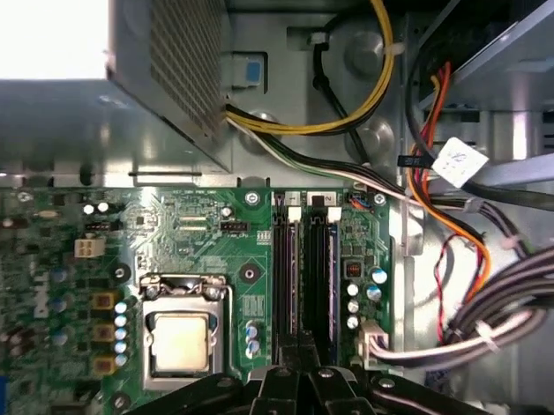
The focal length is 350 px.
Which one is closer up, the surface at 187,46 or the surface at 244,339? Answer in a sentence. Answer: Pretty sure it's the surface at 187,46.
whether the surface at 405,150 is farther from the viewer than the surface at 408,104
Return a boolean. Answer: true
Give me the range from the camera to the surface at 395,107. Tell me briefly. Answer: Somewhere near 0.212 meters.
